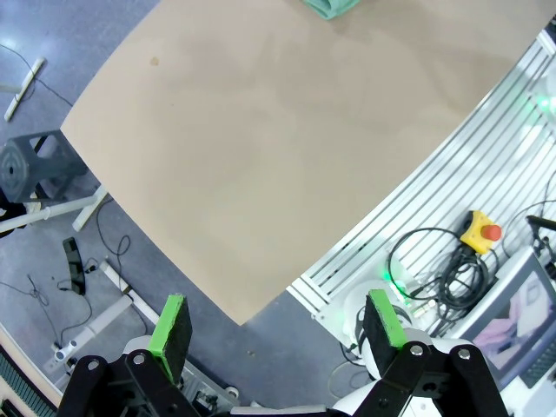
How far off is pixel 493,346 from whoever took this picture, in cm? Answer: 66.0 centimetres.
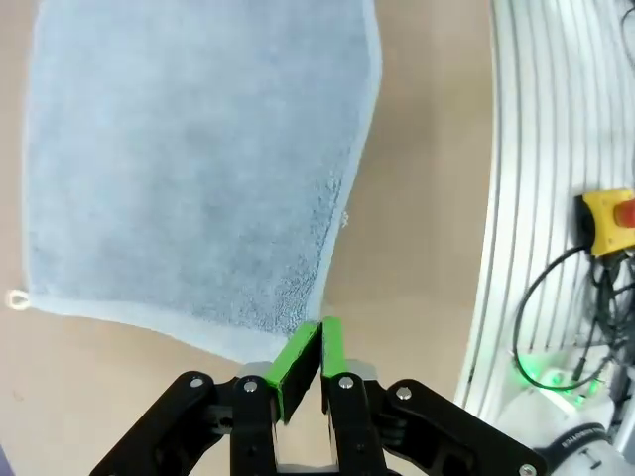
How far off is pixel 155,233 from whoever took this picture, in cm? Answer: 26.8 centimetres.
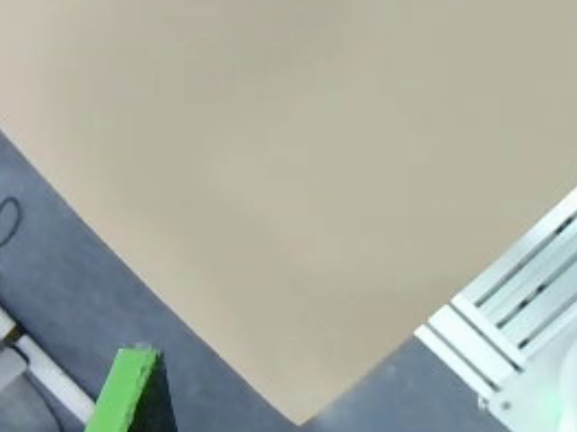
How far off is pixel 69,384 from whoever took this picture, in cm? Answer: 171.3 centimetres.
